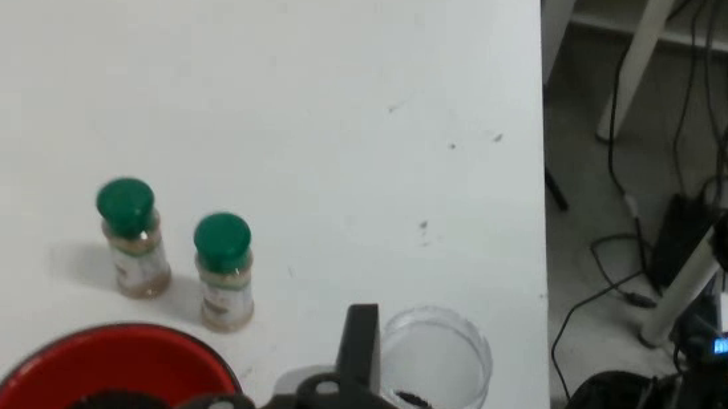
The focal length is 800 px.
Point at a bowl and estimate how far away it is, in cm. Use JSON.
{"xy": [157, 361], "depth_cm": 53.5}
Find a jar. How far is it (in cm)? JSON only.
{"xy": [222, 235], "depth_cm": 52.4}
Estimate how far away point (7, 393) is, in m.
0.491
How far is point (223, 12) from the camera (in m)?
0.810
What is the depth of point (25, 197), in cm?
64.0
